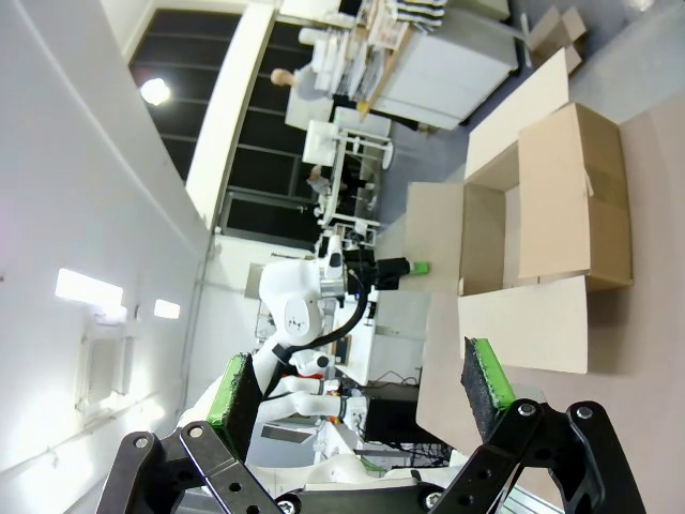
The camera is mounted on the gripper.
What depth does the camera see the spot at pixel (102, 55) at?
1.80 metres
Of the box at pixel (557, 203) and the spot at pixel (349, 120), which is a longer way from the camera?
The spot at pixel (349, 120)
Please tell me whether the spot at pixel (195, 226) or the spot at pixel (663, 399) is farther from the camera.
The spot at pixel (195, 226)
